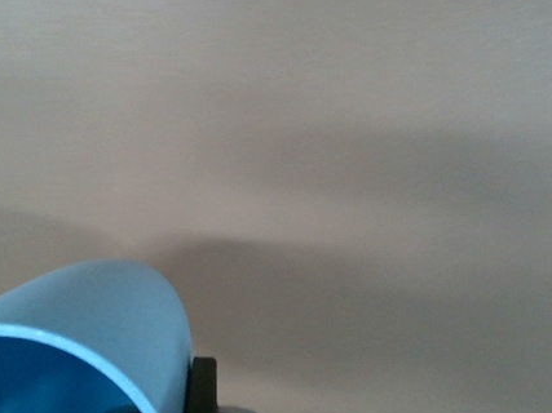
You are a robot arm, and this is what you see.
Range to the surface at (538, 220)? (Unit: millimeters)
247
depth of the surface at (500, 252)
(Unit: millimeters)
250
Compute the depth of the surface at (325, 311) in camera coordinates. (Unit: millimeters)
255
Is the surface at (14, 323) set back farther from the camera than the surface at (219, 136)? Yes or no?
no
